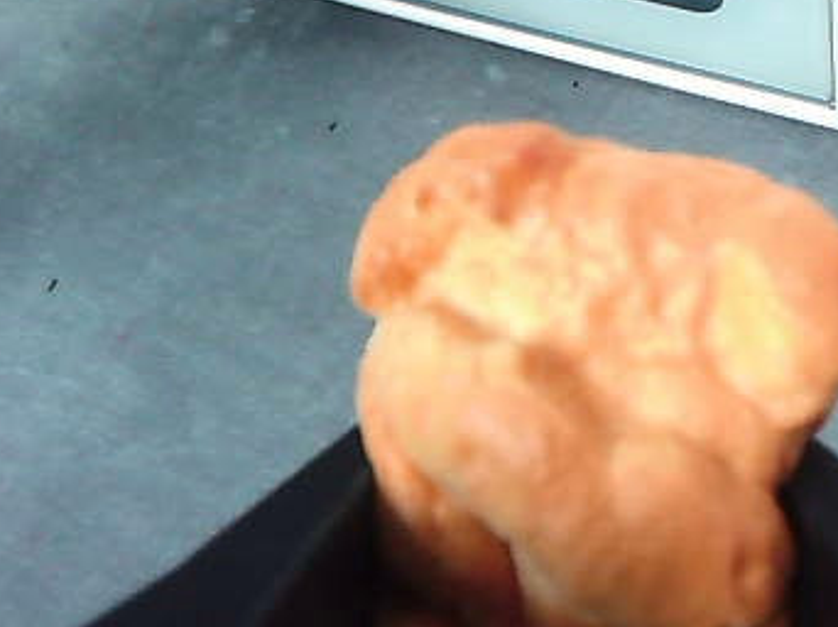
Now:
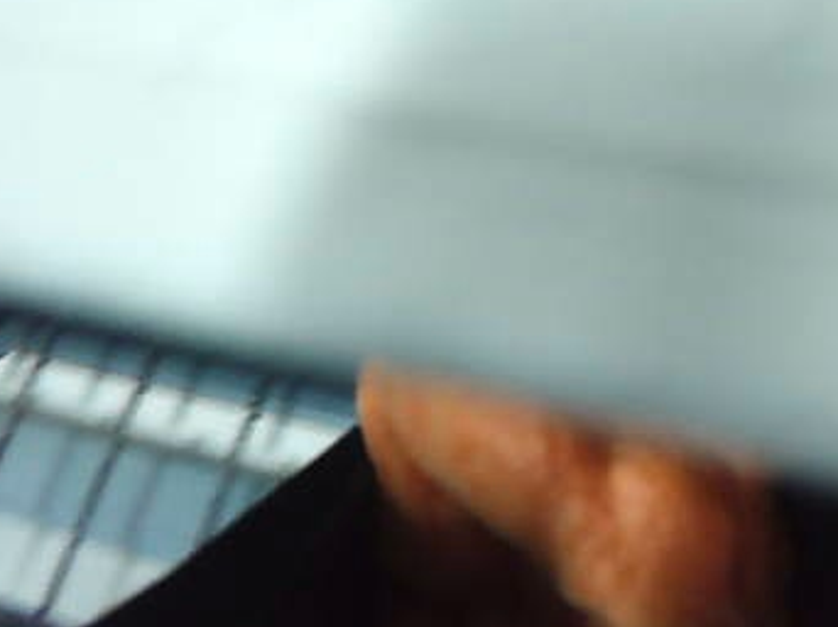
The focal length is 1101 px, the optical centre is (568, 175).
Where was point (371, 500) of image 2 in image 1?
on the gripper
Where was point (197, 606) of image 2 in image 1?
on the gripper
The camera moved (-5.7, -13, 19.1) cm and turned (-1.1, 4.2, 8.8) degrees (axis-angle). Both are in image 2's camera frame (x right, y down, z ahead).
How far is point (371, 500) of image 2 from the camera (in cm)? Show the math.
Match in image 1: it moves with the camera, so can't triangulate
Depth ≈ 10.3 cm
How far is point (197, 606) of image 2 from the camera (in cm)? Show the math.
Match in image 1: it moves with the camera, so can't triangulate
Depth ≈ 8.1 cm
